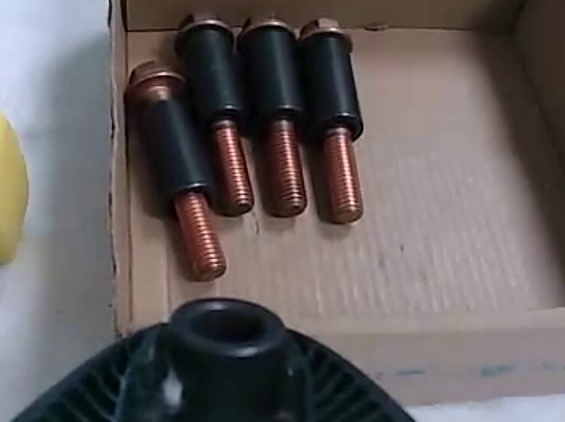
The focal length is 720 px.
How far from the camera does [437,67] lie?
0.267 m

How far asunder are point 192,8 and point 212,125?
0.052m

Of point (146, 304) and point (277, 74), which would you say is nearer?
point (146, 304)

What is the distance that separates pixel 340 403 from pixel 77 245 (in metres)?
0.125

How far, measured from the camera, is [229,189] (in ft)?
0.713

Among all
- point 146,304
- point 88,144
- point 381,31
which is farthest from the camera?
point 381,31

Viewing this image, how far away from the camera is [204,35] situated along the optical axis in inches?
9.38

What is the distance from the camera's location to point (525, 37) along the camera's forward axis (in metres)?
0.272

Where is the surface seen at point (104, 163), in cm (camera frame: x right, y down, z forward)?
(-5.7, -1.5, 22.9)

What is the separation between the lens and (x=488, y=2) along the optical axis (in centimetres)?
26.9

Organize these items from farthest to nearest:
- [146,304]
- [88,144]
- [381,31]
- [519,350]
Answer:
1. [381,31]
2. [88,144]
3. [146,304]
4. [519,350]

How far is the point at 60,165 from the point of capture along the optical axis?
22.7 cm

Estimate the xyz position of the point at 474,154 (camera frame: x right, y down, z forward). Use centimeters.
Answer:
(6.5, -1.9, 24.8)

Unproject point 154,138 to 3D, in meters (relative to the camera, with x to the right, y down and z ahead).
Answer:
(-0.039, -0.022, 0.220)

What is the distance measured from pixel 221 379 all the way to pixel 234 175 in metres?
0.110

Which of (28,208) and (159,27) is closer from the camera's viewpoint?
(28,208)

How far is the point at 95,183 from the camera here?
0.225m

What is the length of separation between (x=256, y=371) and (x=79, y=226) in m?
0.116

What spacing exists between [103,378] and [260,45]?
0.154 meters

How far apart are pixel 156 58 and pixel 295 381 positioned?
0.533 feet

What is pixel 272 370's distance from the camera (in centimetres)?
11.9

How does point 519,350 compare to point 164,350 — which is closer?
point 164,350

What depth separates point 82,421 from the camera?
0.327 feet
